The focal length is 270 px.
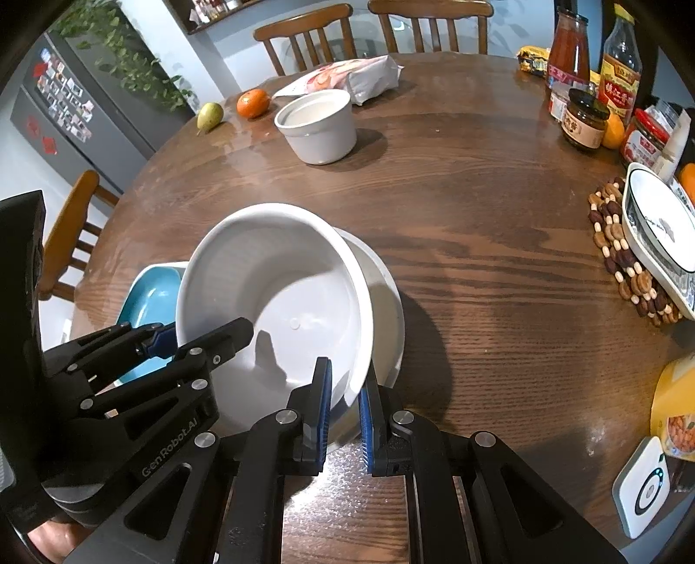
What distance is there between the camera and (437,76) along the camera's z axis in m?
0.323

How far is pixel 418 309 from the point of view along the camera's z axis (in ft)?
0.608

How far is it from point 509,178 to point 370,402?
0.813 ft

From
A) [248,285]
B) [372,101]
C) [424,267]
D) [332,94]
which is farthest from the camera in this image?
[372,101]

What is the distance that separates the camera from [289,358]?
0.534 ft

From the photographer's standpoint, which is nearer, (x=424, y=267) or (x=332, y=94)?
(x=424, y=267)

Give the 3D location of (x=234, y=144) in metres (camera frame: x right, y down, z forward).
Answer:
(-0.185, -0.255, 0.366)

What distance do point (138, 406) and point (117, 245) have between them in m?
0.494

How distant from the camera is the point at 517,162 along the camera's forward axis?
0.700 ft

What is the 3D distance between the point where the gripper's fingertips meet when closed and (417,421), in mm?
58

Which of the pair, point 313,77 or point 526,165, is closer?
point 526,165

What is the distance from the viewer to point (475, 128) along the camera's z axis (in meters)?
0.247

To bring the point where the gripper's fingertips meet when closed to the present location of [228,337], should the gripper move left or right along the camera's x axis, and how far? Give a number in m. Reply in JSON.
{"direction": "left", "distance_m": 0.065}

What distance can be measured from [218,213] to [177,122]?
1373mm

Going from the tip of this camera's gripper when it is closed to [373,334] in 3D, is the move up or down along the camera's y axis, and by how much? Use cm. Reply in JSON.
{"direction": "up", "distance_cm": 2.3}

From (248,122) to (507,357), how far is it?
1.713ft

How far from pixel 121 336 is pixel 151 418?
80 millimetres

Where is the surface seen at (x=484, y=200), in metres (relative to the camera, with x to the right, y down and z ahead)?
(0.124, -0.087, 0.206)

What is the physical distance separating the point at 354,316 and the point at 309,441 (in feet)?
0.258

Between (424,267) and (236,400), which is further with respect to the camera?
(424,267)

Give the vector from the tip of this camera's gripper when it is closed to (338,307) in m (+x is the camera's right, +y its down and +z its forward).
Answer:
(-0.005, -0.031, 0.023)

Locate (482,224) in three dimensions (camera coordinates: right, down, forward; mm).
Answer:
(115, -61, 197)

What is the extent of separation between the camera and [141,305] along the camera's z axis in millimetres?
249

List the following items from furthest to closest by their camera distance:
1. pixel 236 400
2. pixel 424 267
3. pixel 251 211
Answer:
pixel 424 267
pixel 236 400
pixel 251 211

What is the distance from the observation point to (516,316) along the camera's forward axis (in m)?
0.163

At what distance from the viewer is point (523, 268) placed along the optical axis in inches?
6.85

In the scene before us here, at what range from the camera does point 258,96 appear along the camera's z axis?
14.01 inches
